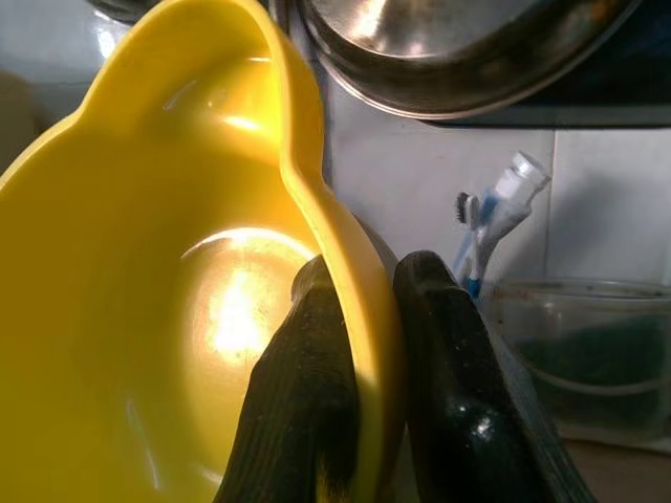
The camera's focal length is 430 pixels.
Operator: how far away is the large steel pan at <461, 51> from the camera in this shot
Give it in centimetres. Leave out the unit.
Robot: 28.1
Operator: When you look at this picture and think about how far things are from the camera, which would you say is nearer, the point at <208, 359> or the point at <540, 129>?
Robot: point at <208, 359>
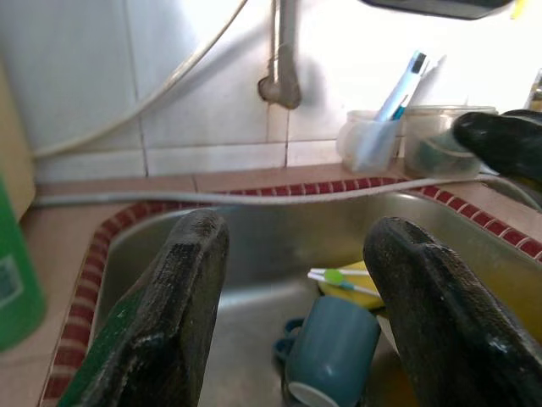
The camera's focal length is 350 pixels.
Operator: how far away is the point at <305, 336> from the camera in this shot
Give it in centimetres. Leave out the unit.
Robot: 34.8
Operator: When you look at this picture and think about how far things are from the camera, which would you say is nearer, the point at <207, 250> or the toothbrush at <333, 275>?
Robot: point at <207, 250>
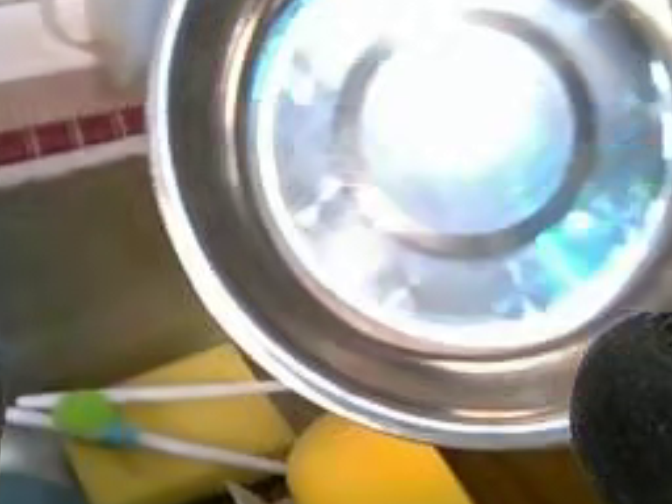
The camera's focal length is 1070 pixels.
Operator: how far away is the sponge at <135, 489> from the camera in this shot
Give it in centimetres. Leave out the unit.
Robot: 44.4
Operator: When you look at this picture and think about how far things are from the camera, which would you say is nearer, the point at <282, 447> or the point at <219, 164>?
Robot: point at <219, 164>
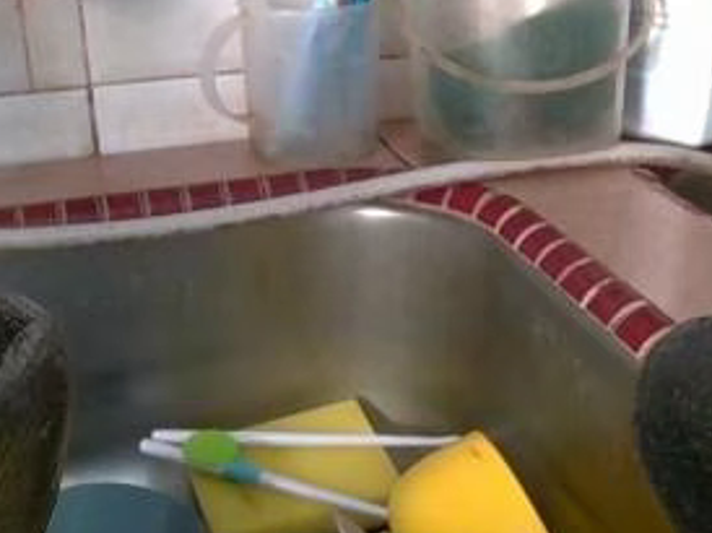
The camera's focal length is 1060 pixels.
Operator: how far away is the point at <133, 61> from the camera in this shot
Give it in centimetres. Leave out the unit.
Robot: 53.9
